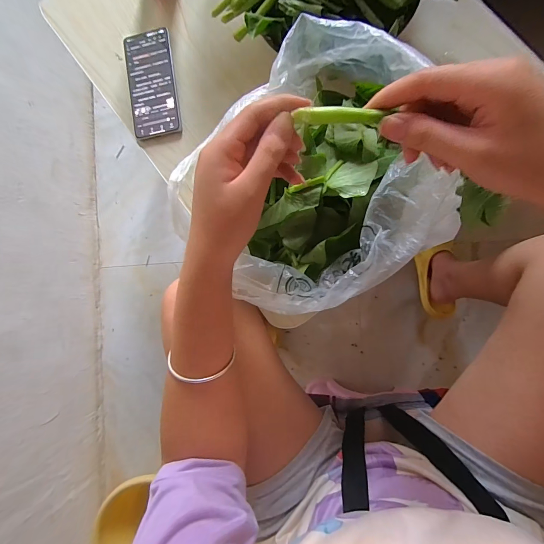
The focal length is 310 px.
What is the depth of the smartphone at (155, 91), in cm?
46.9
